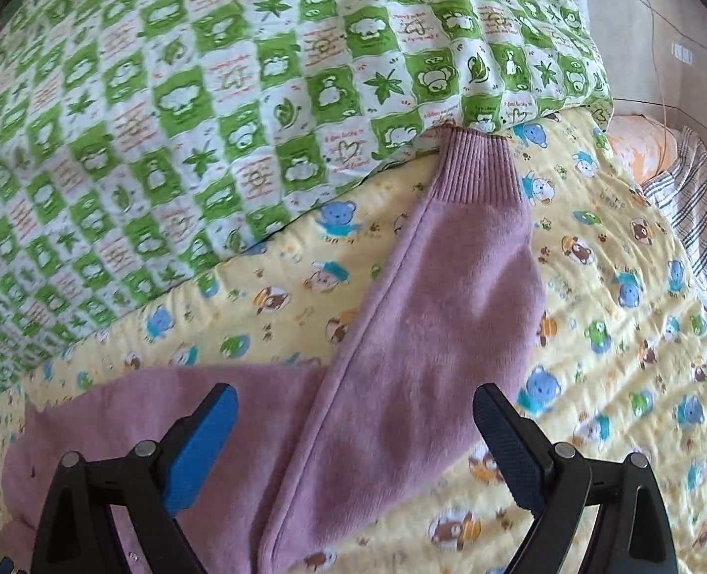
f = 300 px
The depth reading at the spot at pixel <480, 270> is 20.6 centimetres.
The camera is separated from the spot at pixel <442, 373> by 18.3 centimetres.
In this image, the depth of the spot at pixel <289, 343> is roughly 22.7 centimetres.
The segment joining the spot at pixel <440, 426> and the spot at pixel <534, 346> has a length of 9.2 centimetres.
